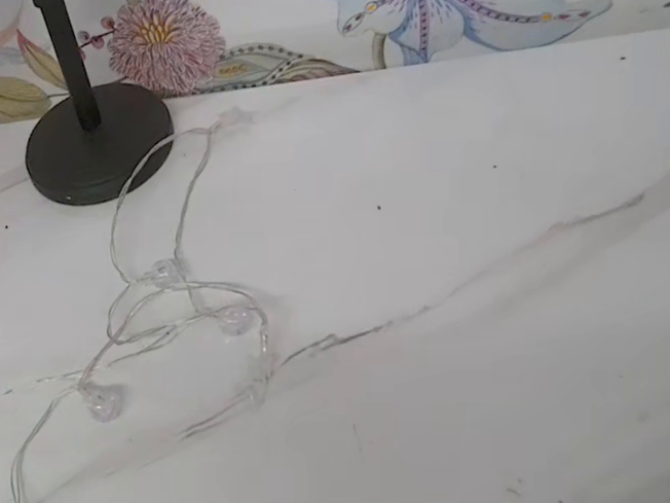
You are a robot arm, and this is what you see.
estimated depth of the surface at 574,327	38.4 cm
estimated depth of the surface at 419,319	38.8 cm
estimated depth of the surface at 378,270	40.9 cm
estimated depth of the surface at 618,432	35.0 cm
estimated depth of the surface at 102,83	53.2 cm
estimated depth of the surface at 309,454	33.9 cm
